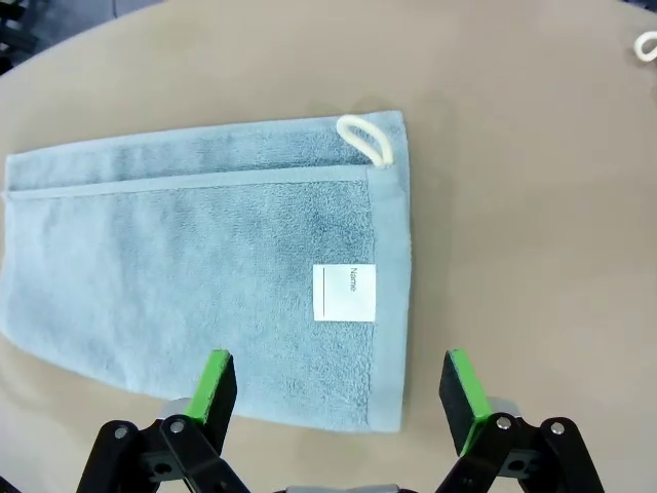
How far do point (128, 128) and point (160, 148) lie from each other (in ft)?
0.11

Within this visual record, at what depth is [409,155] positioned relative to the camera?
190mm

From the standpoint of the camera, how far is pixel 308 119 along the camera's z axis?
0.642ft

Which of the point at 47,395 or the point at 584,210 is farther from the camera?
the point at 47,395

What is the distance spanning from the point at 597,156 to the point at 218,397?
22.3 centimetres

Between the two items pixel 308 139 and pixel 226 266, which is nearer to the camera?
pixel 308 139

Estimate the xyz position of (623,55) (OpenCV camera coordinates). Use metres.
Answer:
(0.181, -0.123, 0.152)

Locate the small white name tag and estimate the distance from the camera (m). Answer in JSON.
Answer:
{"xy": [344, 293], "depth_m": 0.207}

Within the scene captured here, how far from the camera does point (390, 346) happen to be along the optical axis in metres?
0.21

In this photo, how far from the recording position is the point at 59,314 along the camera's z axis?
257mm

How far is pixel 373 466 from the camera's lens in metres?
0.23

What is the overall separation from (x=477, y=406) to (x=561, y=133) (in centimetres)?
16.0

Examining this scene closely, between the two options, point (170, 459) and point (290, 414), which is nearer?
point (170, 459)

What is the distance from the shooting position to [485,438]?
81mm

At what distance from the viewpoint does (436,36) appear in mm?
176

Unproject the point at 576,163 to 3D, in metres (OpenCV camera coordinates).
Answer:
(0.138, -0.051, 0.172)

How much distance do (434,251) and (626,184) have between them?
0.421 ft

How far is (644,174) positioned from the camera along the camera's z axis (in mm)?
163
